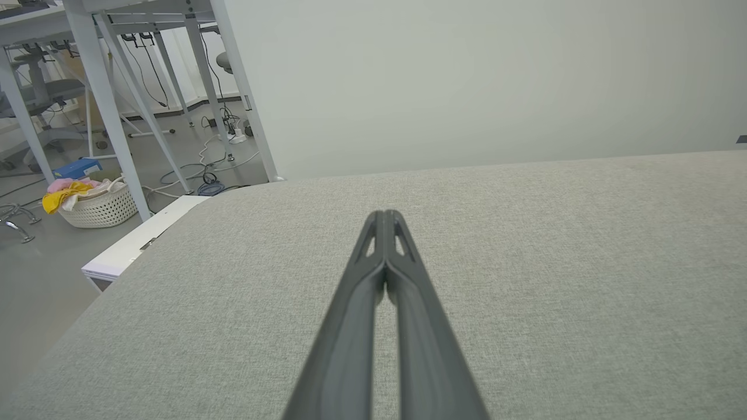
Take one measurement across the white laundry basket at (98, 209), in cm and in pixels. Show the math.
Actual size ≈ 12.9 cm
Edge pixels: (92, 197), (107, 226)
Size in the image = sqrt((107 - 92)^2 + (226 - 197)^2) = 33 px
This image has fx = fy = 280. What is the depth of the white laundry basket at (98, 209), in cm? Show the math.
Distance = focal length * actual size / size in the image = 280 * 12.9 / 33 = 109.5 cm
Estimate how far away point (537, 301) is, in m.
0.228
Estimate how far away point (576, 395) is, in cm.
17.3
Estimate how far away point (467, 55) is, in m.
0.568
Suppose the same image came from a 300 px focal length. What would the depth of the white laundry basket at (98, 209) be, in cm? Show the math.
Distance = focal length * actual size / size in the image = 300 * 12.9 / 33 = 117.3 cm
